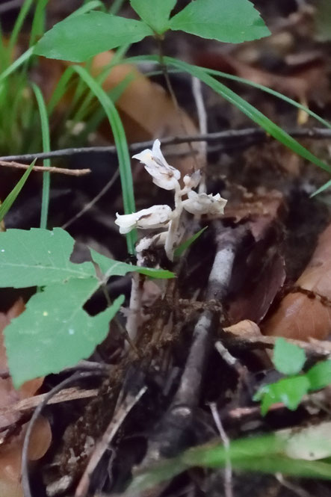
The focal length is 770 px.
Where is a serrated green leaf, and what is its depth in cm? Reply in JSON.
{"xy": [89, 36], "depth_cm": 31.4}
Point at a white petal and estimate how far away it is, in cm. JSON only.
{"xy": [144, 219], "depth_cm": 28.0}
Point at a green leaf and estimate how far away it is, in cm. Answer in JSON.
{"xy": [55, 330], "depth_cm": 24.3}
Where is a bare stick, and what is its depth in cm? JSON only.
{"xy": [201, 126], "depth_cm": 39.6}
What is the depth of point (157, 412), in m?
0.271
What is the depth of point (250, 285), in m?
0.334
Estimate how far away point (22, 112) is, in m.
0.391
